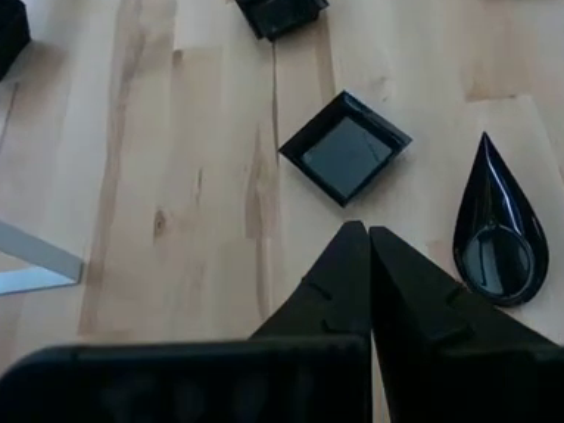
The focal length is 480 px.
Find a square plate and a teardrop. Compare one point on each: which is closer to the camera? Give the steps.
Square plate: pixel (345, 149), depth ≈ 31.2 cm
Teardrop: pixel (499, 218), depth ≈ 26.7 cm
Depths: 26.7 < 31.2
Answer: teardrop
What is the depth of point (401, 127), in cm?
32.2
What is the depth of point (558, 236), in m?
0.27
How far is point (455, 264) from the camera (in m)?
0.27
